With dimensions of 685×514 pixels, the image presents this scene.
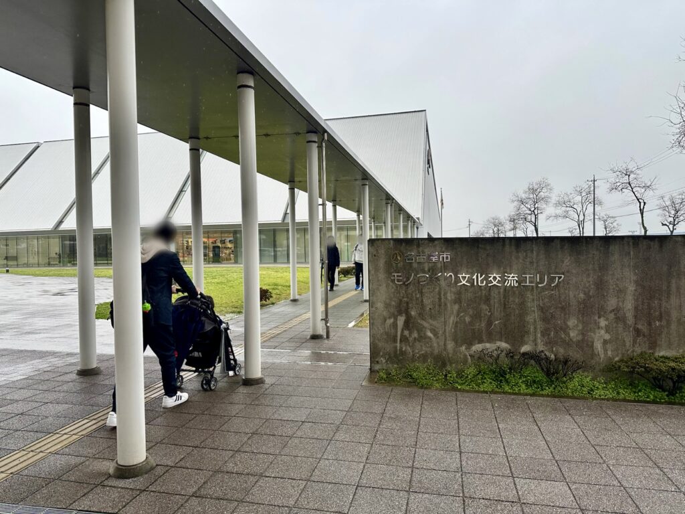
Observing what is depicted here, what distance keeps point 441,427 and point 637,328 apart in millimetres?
2807

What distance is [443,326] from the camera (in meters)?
5.90

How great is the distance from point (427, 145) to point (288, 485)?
197 feet

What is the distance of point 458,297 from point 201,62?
4.03 m

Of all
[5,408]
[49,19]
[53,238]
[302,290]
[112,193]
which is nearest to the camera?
[112,193]

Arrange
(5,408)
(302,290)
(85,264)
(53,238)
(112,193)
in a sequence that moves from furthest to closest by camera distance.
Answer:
(53,238)
(302,290)
(85,264)
(5,408)
(112,193)

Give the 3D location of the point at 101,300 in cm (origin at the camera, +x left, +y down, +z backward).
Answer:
(826, 150, -1633)

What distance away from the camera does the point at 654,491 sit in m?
3.15

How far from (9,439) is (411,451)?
351 cm

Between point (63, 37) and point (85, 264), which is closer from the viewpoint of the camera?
point (63, 37)

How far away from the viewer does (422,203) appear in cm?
4894

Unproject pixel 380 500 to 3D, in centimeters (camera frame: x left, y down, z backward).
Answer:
(-24, 157, -307)

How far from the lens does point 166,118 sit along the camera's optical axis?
7.27m

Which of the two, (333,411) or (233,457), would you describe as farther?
(333,411)

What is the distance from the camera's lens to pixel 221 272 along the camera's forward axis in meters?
30.6

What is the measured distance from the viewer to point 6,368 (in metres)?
6.84

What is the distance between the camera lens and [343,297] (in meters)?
16.5

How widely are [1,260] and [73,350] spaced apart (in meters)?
43.5

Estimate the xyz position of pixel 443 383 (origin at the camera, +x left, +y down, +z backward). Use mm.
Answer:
(-1193, 1495, -5648)

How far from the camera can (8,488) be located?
3.30m

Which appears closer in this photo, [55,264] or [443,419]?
[443,419]

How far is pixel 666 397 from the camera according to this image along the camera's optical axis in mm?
5051

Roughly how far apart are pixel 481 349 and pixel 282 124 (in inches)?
183
